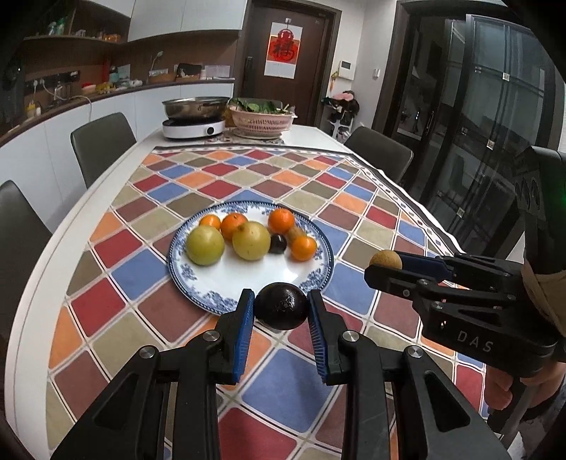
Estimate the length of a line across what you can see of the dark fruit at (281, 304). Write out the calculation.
Actual size ≈ 2.5 cm
Edges: (278, 330), (284, 282)
Apparent size = √((284 − 278)² + (330 − 282)²) = 48 px
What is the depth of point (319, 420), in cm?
14.2
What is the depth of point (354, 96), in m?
1.834
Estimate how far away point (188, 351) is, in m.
0.064
